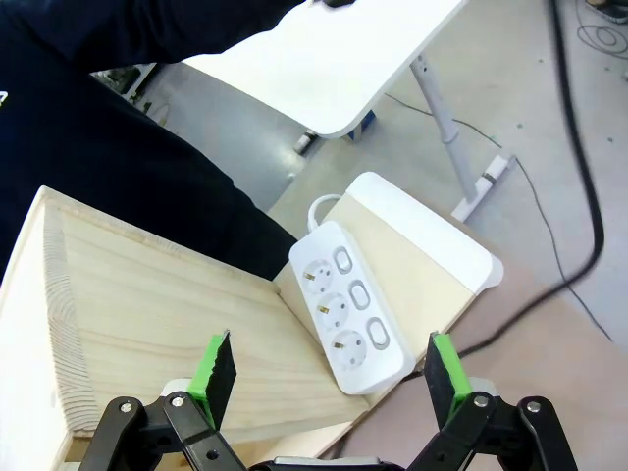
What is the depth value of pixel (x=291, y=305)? approx. 0.425 meters
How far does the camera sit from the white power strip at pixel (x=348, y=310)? approx. 0.340 meters
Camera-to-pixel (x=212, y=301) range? approx. 0.287 meters
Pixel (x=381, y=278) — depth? approx. 0.369 meters
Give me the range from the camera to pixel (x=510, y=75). approx. 1.398 meters
